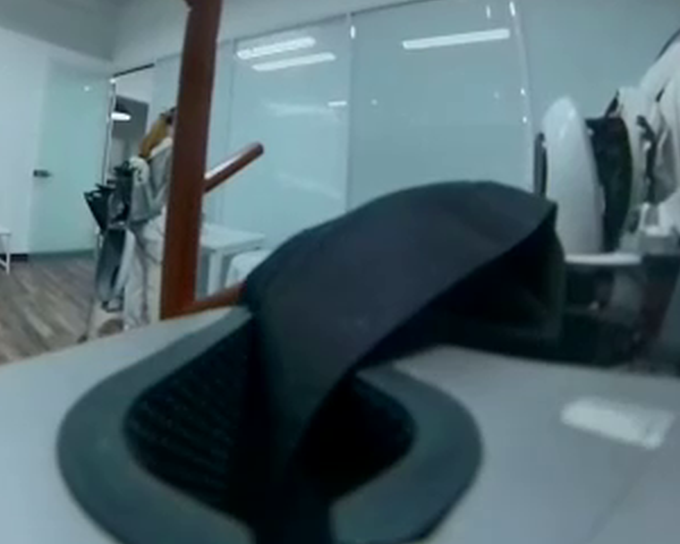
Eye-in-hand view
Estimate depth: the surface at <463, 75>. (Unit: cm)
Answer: 198.0
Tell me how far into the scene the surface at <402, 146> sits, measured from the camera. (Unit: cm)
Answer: 221.1
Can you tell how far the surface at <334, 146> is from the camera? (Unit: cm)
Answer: 236.0
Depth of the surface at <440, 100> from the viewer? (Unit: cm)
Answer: 206.5
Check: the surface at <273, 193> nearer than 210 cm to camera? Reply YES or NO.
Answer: NO
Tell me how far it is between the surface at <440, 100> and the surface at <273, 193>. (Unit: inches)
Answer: 55.4
